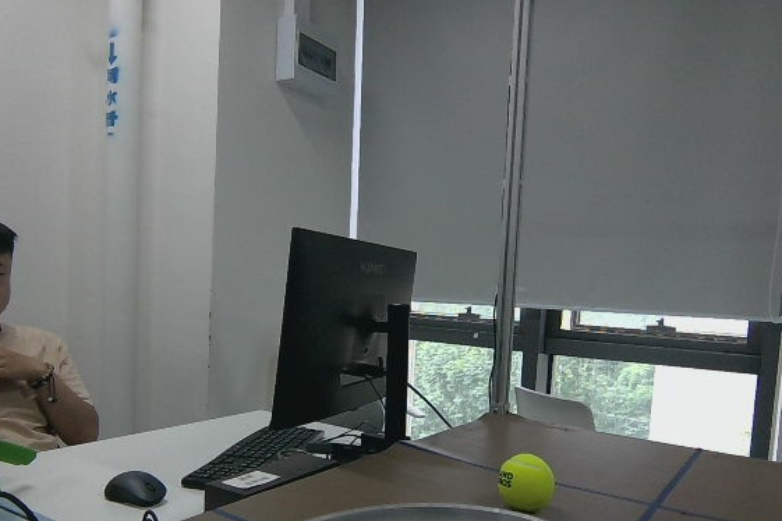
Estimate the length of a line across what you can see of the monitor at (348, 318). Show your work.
Real size ≈ 31.2 cm
Opposite edges: (338, 412), (358, 239)
Size in pixels = √((358 − 338)² + (412 − 239)²) = 174 px
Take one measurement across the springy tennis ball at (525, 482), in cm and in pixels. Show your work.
Real size ≈ 6.6 cm
Opposite edges: (498, 482), (554, 482)
Size in pixels = 554 − 498 = 56 px
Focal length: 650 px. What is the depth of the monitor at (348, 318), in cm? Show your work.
Depth = focal length × real size / size in pixels = 650 × 31.2 / 174 = 116.6 cm
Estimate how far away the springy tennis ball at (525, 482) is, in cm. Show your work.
Depth = focal length × real size / size in pixels = 650 × 6.6 / 56 = 76.6 cm
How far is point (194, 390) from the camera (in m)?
2.38
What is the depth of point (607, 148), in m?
2.43
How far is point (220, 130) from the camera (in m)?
2.32
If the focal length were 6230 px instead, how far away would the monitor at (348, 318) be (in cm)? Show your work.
Depth = focal length × real size / size in pixels = 6230 × 31.2 / 174 = 1117.1 cm
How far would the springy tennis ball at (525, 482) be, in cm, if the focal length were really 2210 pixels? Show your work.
Depth = focal length × real size / size in pixels = 2210 × 6.6 / 56 = 260.5 cm
